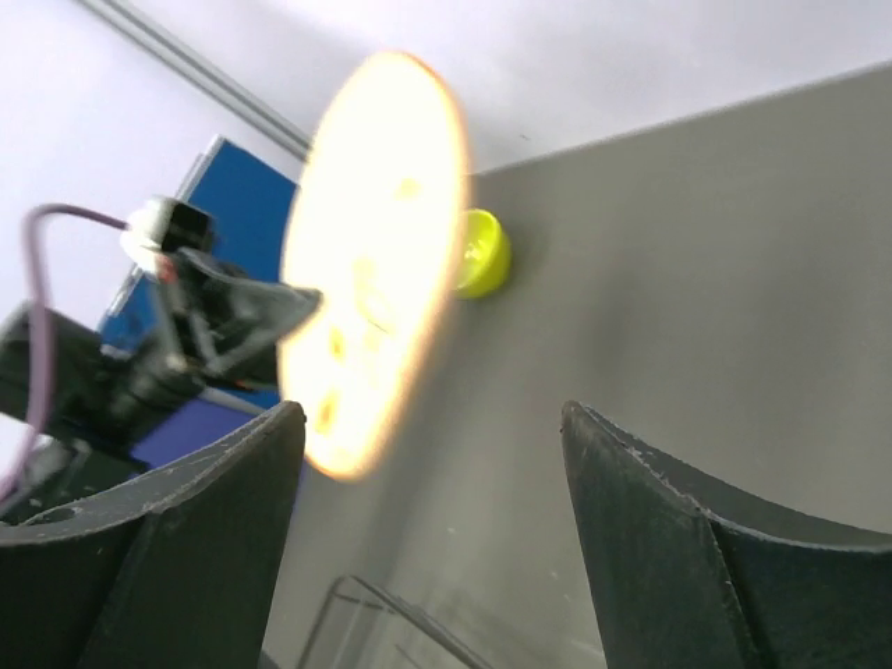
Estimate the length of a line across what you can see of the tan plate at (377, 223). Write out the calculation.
Physical size ≈ 19.0 cm
Opposite edges: (309, 458), (426, 67)
Size in the image = sqrt((426 - 309)^2 + (458 - 67)^2) = 408 px
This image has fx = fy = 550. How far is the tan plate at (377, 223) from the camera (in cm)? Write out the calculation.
Distance = focal length * physical size / size in the image = 550 * 19.0 / 408 = 25.6 cm
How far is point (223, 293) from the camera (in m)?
0.37
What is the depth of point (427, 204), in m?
0.21
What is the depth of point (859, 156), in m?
0.43
